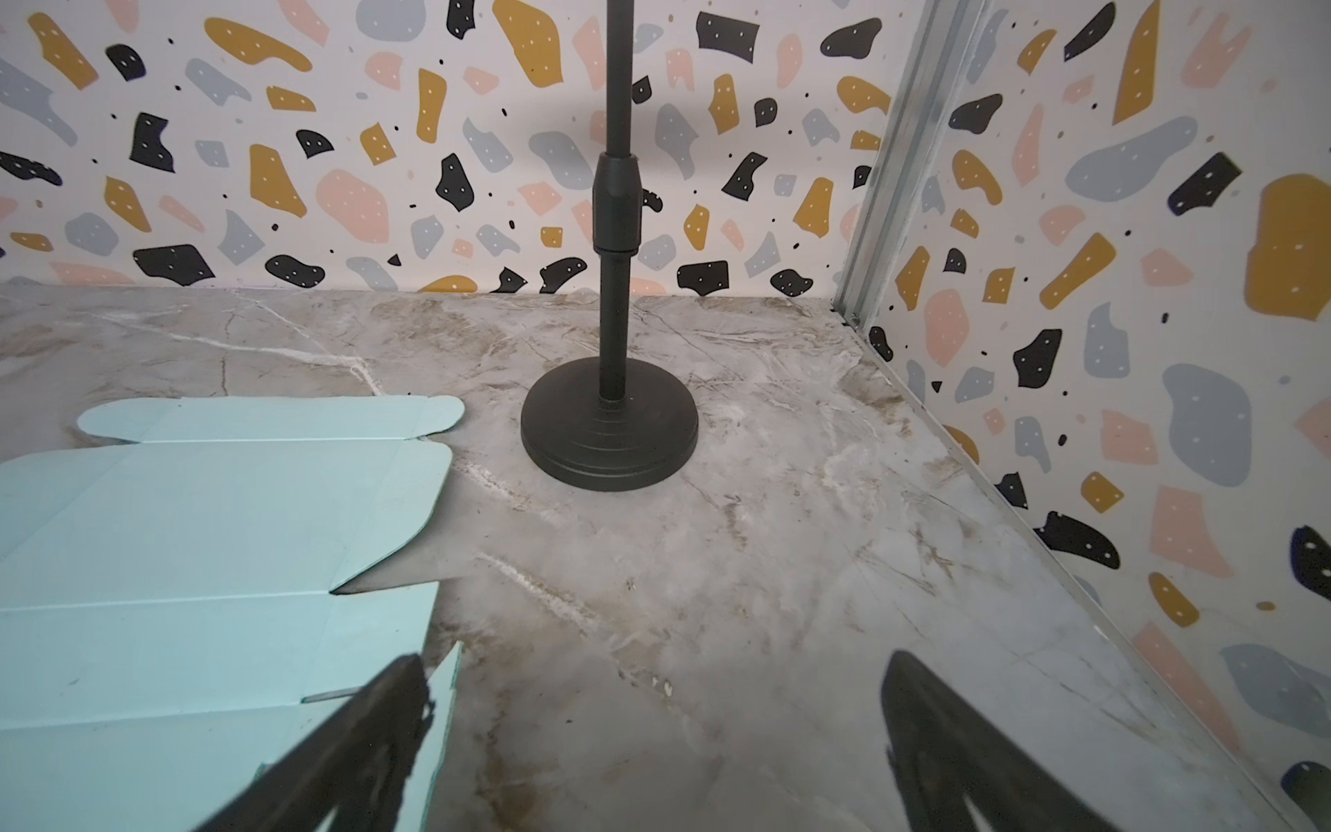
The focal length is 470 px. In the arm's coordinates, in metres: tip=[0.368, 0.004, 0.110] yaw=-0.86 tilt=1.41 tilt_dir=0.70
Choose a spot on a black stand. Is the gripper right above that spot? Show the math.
Black stand: pixel (607, 411)
Where the gripper would land: below the picture
Offset right in the picture ~ -0.020 m
Offset up in the picture ~ 0.184 m
Picture right, in the arm's axes = (cos(yaw), sin(yaw)) = (cos(-0.86), sin(-0.86)) = (0.652, -0.758)
Picture up, in the arm's axes = (-sin(yaw), cos(yaw)) = (0.758, 0.652)
Move = offset right * picture right + offset up * picture up = -0.020 * (0.652, -0.758) + 0.184 * (0.758, 0.652) = (0.126, 0.135) m
Goal = tip + move = (0.368, 0.004) + (0.126, 0.135) = (0.494, 0.139) m
Distance to move = sqrt(0.126**2 + 0.135**2) = 0.185 m
Lined up (within 0.02 m)? 0.185 >= 0.02, so no
